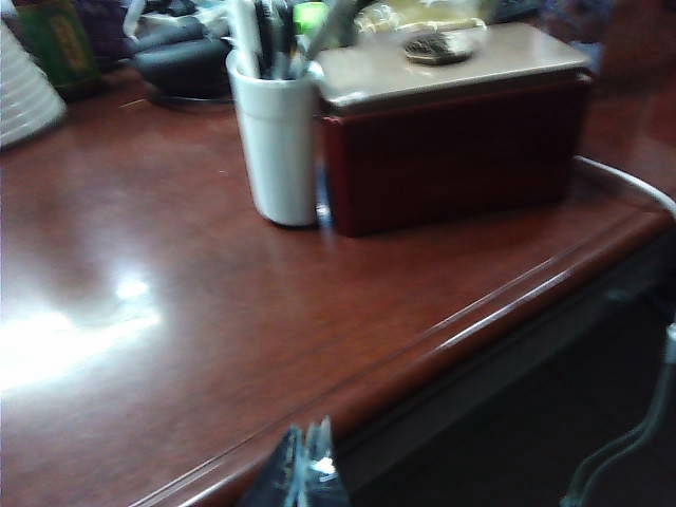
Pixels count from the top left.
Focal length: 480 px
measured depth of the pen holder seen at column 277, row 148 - 28.5 centimetres
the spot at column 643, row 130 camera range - 38.2 centimetres
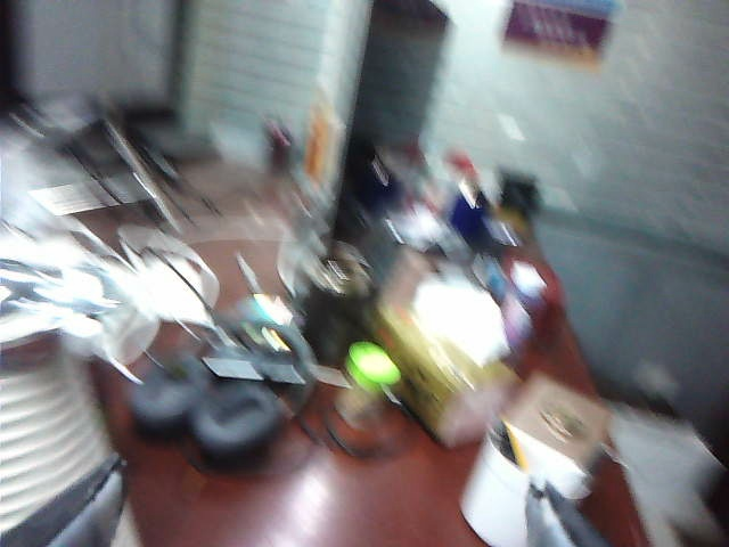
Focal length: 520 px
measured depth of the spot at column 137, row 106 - 102.9 centimetres
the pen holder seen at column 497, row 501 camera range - 47.2 centimetres
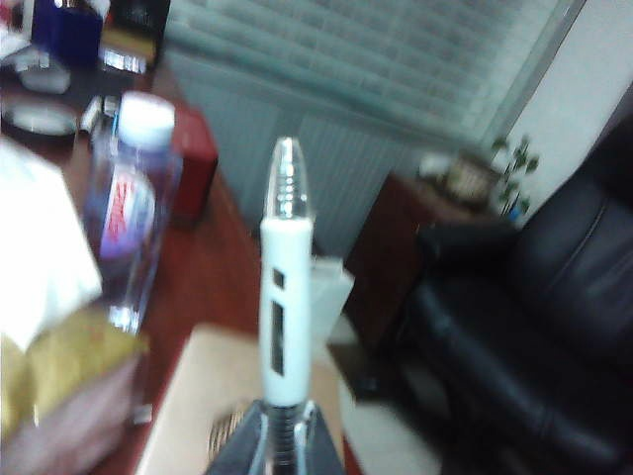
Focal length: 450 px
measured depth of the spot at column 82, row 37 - 86.3 centimetres
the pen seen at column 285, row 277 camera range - 8.7 centimetres
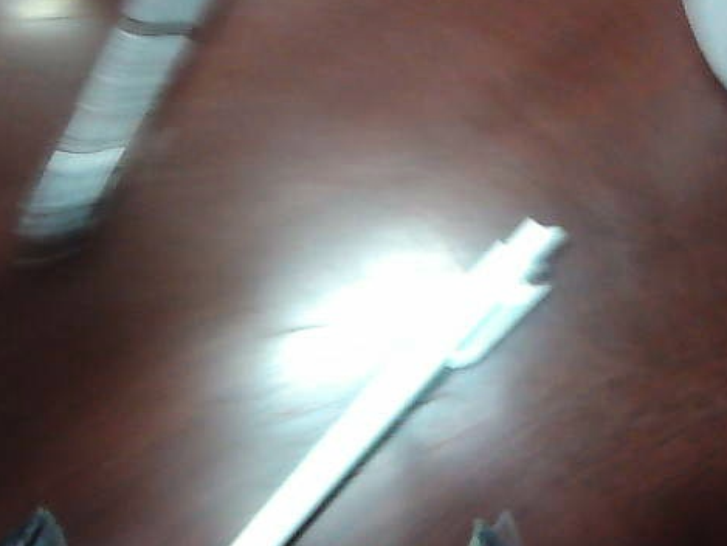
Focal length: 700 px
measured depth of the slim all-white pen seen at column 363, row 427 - 19.6 centimetres
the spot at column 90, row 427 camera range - 22.2 centimetres
